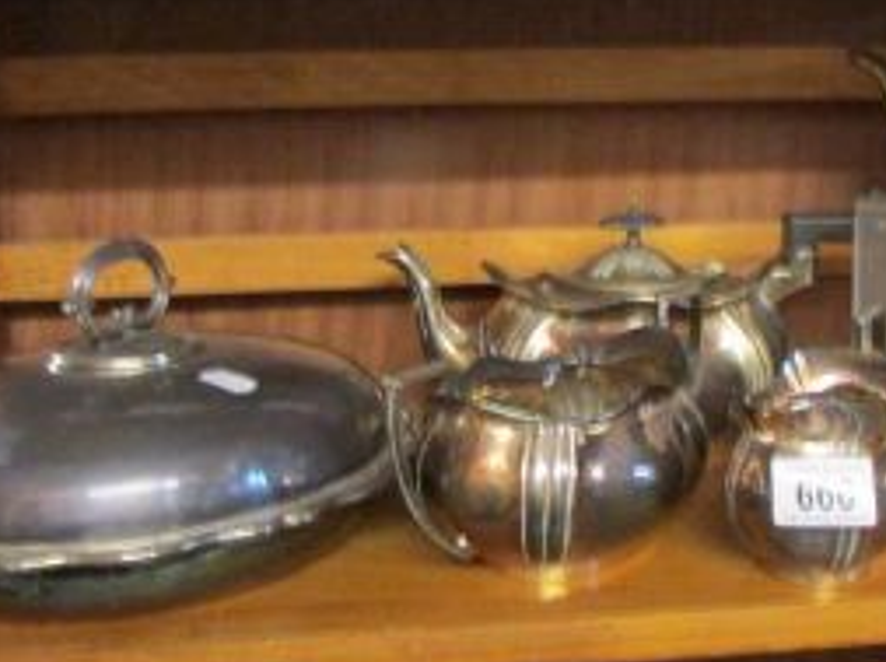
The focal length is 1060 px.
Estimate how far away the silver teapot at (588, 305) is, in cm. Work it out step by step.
Edge pixels: (381, 259), (815, 268)
True size: about 28.6 cm
Apparent size = sqrt((815 - 381)^2 + (268 - 259)^2) = 434 px
Depth = focal length * true size / apparent size = 1060 * 28.6 / 434 = 69.9 cm
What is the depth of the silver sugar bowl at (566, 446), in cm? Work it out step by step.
Edge pixels: (388, 440), (710, 440)
True size: about 17.1 cm
Apparent size = 710 - 388 = 322 px
Depth = focal length * true size / apparent size = 1060 * 17.1 / 322 = 56.3 cm
